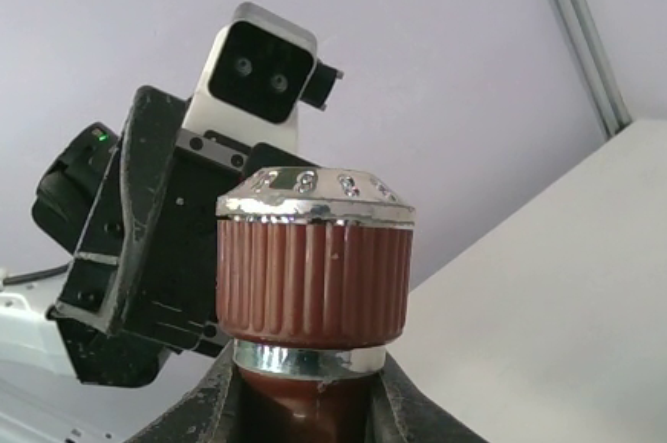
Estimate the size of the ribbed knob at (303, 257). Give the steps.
True span ~ 3.7 cm
Endpoints: (219, 254), (408, 262)
Apparent span = sqrt((408 - 219)**2 + (262 - 254)**2) = 189 px
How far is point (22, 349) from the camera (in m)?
0.396
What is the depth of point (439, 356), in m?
0.670
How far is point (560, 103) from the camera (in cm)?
88.9
